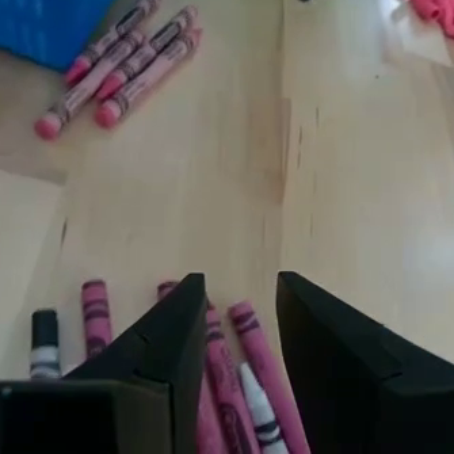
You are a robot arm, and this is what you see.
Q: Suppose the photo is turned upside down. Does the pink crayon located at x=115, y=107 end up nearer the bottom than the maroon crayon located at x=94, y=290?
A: yes
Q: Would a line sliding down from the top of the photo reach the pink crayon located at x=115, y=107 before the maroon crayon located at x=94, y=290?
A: yes
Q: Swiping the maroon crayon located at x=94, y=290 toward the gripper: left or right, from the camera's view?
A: right
